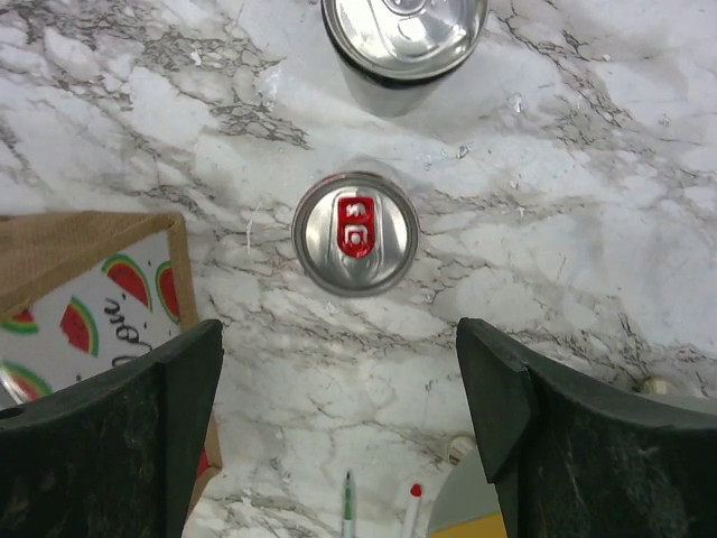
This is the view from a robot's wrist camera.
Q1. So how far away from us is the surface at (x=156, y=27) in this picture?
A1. 279 mm

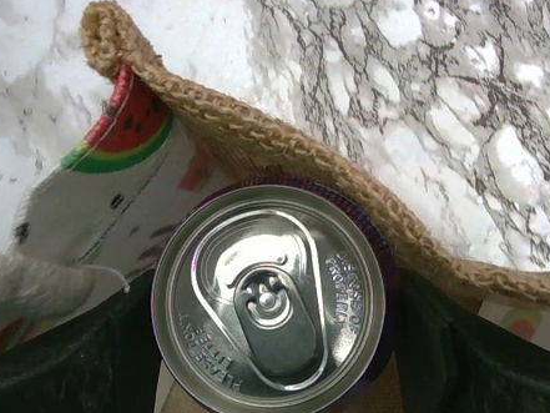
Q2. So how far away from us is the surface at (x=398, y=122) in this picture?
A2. 237 mm

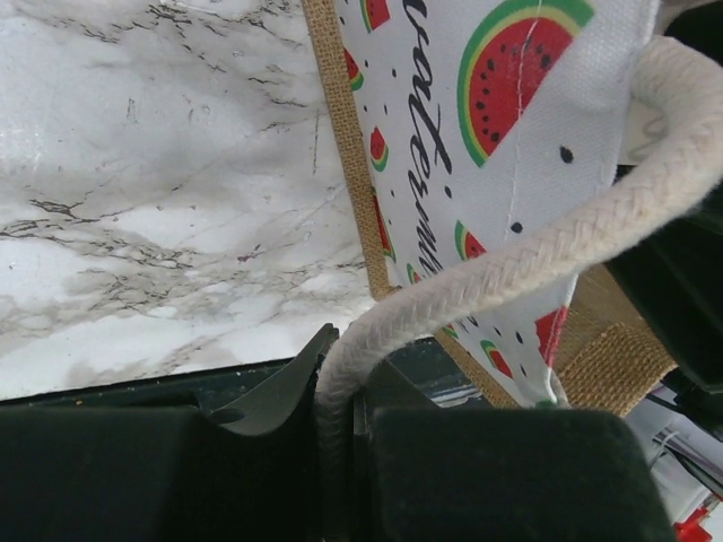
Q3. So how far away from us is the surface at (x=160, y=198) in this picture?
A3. 202 mm

